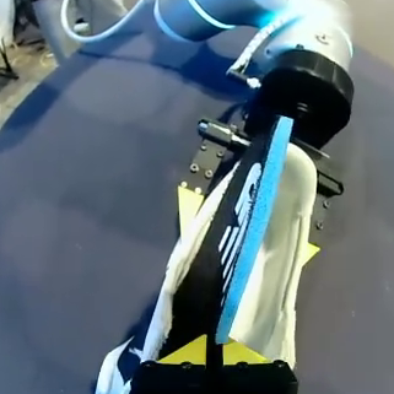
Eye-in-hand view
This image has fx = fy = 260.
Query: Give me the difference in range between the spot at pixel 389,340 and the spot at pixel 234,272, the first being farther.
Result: Close to 94 mm.
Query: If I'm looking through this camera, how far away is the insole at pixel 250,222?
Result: Somewhere near 96 mm.
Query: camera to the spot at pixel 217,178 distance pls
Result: The depth is 199 mm.
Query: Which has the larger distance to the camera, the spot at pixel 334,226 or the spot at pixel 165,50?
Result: I think the spot at pixel 165,50.
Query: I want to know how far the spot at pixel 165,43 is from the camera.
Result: The camera is 393 mm from the spot at pixel 165,43.
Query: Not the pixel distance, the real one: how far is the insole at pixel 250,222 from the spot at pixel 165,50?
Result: Around 390 mm, point to point.
